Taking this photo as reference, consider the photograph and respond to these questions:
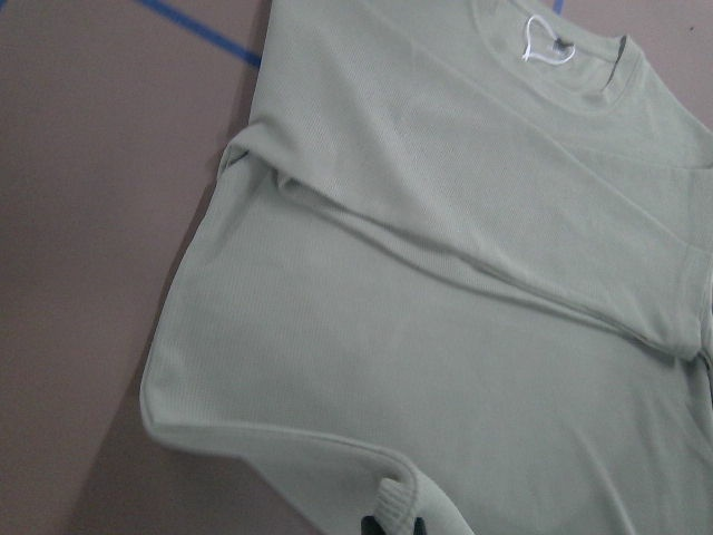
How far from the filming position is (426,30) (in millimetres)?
430

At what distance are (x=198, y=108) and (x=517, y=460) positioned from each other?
13.76 inches

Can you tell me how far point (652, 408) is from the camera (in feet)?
1.542

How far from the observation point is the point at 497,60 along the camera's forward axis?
1.494 feet

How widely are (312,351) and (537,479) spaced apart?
0.212m

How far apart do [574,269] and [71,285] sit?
390 millimetres

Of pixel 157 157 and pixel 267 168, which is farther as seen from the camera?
pixel 267 168

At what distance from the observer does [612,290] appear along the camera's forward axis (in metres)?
0.471

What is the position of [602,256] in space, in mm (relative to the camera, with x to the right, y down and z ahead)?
(223, -12, 471)

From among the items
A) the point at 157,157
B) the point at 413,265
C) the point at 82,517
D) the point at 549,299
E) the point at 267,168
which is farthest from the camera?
the point at 549,299

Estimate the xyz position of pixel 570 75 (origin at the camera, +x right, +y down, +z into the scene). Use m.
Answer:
(0.202, -0.185, 0.490)

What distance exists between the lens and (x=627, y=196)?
0.494 meters

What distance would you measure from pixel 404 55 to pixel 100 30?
22.2 cm

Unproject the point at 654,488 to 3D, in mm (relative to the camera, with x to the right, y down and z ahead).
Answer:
(263, 193, 456)

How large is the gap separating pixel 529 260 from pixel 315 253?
190 mm

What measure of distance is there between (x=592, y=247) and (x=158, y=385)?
377 mm

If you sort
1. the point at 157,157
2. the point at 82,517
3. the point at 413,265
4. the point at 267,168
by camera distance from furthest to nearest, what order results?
the point at 413,265 → the point at 267,168 → the point at 157,157 → the point at 82,517

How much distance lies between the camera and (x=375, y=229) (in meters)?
0.386

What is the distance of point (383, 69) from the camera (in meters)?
0.408

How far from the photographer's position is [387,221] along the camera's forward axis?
0.390m

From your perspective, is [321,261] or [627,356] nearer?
[321,261]

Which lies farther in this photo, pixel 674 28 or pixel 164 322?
pixel 674 28

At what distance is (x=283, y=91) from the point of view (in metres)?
0.373
